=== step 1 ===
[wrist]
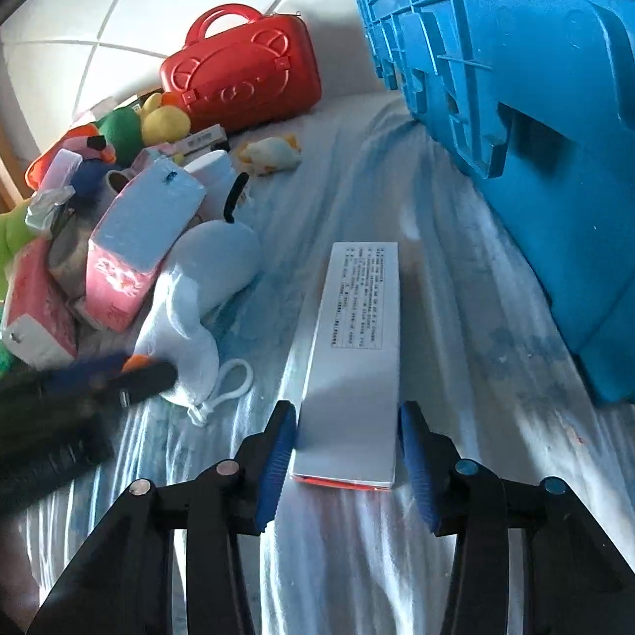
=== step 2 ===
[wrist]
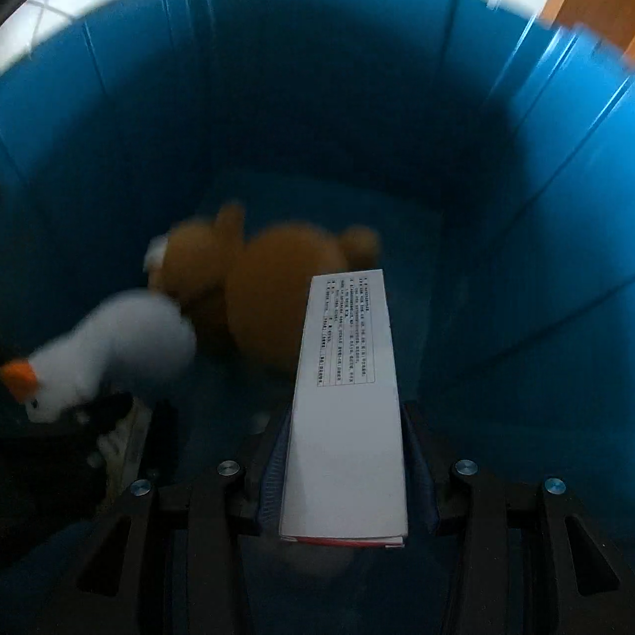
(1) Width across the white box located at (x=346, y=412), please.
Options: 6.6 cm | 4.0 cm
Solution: 4.0 cm
